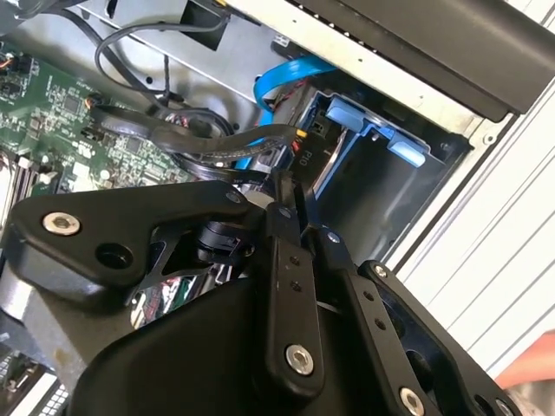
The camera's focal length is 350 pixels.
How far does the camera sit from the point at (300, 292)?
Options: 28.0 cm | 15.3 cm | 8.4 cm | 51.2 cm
8.4 cm
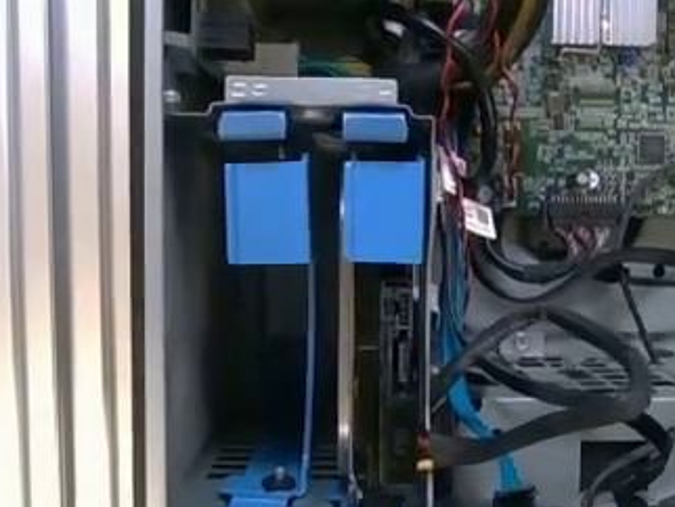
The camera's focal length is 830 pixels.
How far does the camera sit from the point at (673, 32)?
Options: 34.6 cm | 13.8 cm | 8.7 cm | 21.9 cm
34.6 cm
